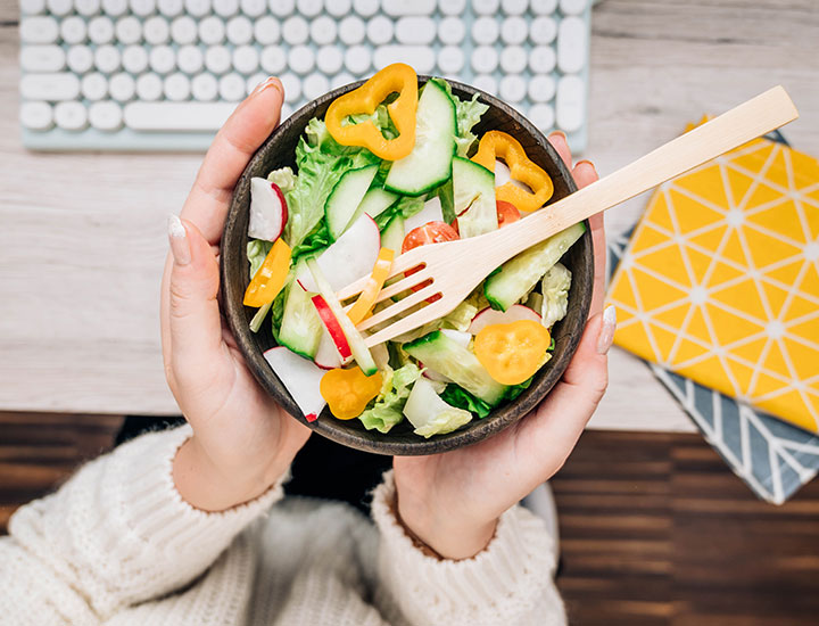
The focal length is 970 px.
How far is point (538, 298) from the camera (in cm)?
42.6
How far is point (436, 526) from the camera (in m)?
0.489
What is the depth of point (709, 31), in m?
0.558
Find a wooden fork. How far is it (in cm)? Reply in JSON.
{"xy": [556, 216], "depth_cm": 39.9}
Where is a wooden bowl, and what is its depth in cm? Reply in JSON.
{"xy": [265, 339], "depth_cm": 43.4}
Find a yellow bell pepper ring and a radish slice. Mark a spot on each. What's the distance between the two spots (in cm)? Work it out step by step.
Yellow bell pepper ring: at (367, 107), depth: about 41.4 cm
Radish slice: at (346, 256), depth: about 40.9 cm
Difference in the image plane: about 6.5 cm
Depth difference = 41.4 - 40.9 = 0.5 cm
Distance = sqrt(difference in the image plane^2 + depth difference^2) = sqrt(6.5^2 + 0.5^2) = 6.5 cm
